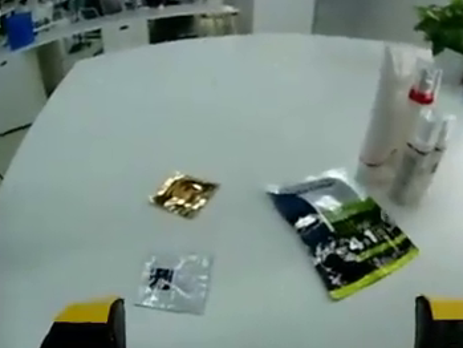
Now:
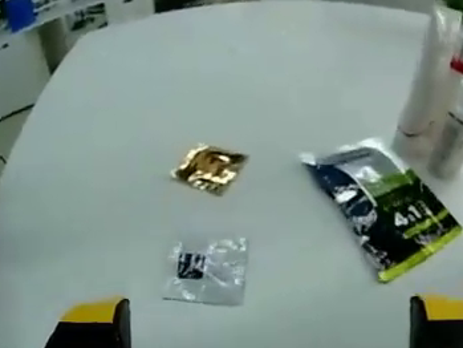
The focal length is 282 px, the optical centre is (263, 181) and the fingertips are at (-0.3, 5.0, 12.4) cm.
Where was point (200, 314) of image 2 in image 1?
[167, 320]
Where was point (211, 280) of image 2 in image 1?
[177, 292]
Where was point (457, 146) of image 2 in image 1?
[416, 174]
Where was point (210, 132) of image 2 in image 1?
[189, 160]
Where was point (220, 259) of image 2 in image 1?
[186, 273]
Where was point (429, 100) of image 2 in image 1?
[389, 131]
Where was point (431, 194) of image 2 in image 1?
[390, 220]
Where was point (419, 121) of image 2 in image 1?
[380, 151]
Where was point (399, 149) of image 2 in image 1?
[362, 178]
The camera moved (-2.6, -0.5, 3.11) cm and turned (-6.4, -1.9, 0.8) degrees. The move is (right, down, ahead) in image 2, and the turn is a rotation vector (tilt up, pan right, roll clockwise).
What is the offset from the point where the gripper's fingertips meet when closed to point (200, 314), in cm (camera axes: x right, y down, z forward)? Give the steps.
Match in image 1: (167, 320)
Lens distortion: too large to triangulate
Depth by eye: about 19.0 cm
Right of the camera: about -4.6 cm
Down from the camera: about 9.9 cm
From the fingertips = (right, down, depth) - fingertips = (-4.6, 9.9, 19.0) - (-0.3, 5.0, 12.4) = (-4.3, 4.9, 6.6) cm
Would the fingertips close on that exact spot? no
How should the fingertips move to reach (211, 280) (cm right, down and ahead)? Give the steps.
Match in image 1: (177, 292)
Lens distortion: too large to triangulate
Depth by eye: about 21.0 cm
Right of the camera: about -4.1 cm
Down from the camera: about 7.8 cm
From the fingertips = (right, down, depth) - fingertips = (-4.1, 7.8, 21.0) - (-0.3, 5.0, 12.4) = (-3.8, 2.8, 8.6) cm
Would the fingertips close on that exact spot? no
